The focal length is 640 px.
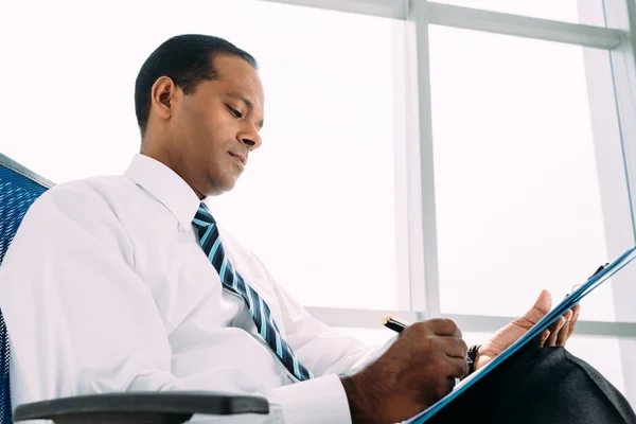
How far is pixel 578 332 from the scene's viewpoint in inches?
93.3

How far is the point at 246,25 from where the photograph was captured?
260cm

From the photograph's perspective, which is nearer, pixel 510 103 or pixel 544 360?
pixel 544 360

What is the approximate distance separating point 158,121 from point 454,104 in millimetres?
1641

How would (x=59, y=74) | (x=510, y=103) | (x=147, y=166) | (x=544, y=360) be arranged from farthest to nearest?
(x=510, y=103)
(x=59, y=74)
(x=147, y=166)
(x=544, y=360)

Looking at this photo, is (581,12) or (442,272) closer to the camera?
(442,272)

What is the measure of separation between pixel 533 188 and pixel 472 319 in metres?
0.70

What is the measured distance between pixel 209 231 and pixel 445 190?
1.53 m

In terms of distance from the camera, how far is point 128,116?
2.31m

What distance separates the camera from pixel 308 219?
7.78ft

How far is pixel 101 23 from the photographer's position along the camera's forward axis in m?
2.45

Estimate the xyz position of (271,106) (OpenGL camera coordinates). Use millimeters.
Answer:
(-179, 410, -2488)

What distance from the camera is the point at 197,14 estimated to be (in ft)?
8.32

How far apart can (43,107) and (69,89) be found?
12cm

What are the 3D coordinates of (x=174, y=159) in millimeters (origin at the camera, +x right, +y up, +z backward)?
(-290, 106, -1293)

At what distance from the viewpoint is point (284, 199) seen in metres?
2.36

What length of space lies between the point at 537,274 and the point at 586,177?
1.70 feet

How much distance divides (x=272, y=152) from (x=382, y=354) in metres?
1.63

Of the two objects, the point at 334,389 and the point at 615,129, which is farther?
the point at 615,129

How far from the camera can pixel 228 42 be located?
1478 mm

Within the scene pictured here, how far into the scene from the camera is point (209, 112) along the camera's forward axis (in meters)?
1.31

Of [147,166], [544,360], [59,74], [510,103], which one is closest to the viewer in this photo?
[544,360]

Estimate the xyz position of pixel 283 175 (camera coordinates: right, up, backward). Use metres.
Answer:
(-0.13, 0.14, -2.39)
